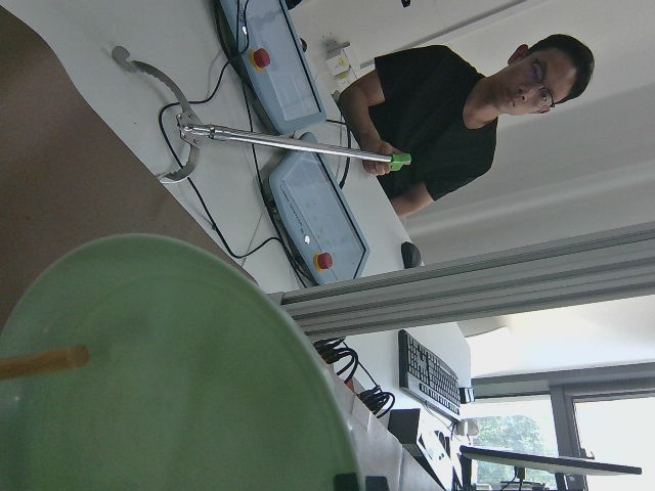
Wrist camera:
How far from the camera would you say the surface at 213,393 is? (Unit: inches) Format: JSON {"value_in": 8}
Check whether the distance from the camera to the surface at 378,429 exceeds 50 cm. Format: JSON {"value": true}
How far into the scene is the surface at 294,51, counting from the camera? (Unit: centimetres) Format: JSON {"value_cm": 91}
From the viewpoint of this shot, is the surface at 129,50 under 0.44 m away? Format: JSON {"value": false}
